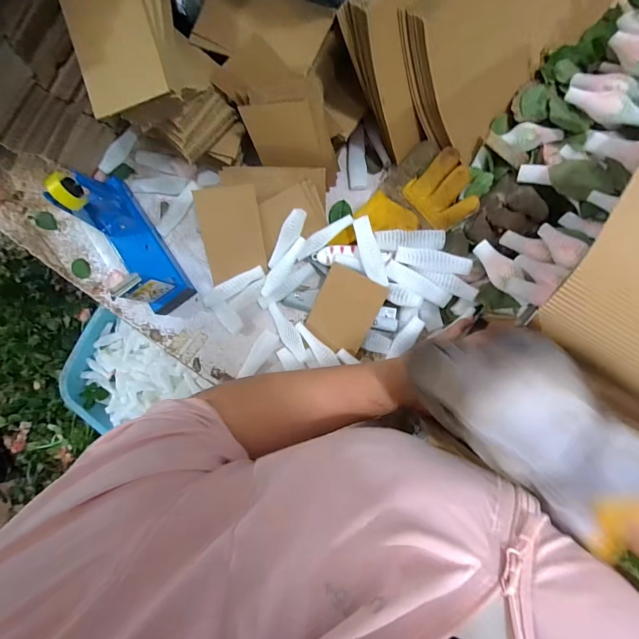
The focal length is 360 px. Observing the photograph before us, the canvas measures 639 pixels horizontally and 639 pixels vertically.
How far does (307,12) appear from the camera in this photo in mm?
397

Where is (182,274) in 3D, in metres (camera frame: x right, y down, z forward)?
(-0.201, -0.066, 0.533)

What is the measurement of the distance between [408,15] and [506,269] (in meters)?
0.266

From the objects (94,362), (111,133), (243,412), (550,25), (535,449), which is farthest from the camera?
(94,362)

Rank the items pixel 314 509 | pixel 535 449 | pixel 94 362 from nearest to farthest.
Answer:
pixel 314 509, pixel 535 449, pixel 94 362

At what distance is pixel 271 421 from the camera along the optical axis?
0.312 m

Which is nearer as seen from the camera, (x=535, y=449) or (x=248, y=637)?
(x=248, y=637)

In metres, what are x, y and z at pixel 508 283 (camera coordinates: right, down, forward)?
(0.208, -0.039, 0.401)

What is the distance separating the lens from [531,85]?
0.461 m

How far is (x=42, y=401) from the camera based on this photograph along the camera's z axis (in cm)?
159.6

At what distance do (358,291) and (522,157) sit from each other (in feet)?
0.882

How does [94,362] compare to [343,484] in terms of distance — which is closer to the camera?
[343,484]

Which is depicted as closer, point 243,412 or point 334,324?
point 243,412

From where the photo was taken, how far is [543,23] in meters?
0.439

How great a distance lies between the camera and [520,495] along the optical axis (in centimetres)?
23.6

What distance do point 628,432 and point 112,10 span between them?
21.84 inches

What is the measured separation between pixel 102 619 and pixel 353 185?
1.629ft

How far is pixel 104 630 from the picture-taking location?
0.410 ft

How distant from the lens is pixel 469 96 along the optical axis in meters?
0.423

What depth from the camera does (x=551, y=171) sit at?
429 millimetres

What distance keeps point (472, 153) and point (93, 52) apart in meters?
0.431

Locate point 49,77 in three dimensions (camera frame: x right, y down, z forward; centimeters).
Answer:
(-31.6, -28.4, 42.7)

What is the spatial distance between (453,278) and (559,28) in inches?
13.45
